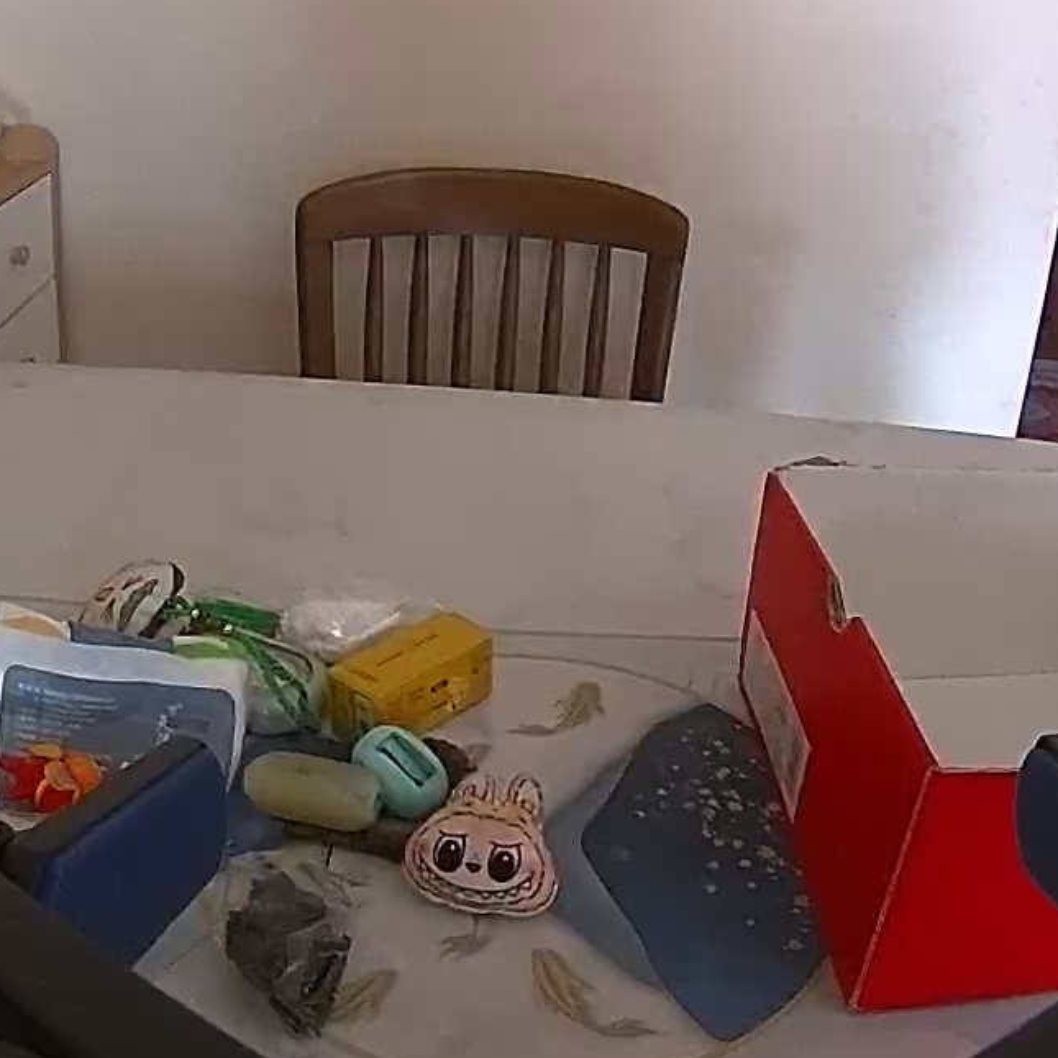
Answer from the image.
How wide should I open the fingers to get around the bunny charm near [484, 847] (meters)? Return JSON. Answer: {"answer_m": 0.050}
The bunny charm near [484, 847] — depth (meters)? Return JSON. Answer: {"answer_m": 0.411}
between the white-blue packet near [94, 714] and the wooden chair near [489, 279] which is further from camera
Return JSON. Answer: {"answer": "wooden chair"}
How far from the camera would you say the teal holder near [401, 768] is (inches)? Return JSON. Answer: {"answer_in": 17.9}
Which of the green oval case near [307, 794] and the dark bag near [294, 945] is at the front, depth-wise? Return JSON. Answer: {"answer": "dark bag"}
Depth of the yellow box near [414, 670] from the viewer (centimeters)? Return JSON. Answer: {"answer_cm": 49.7}
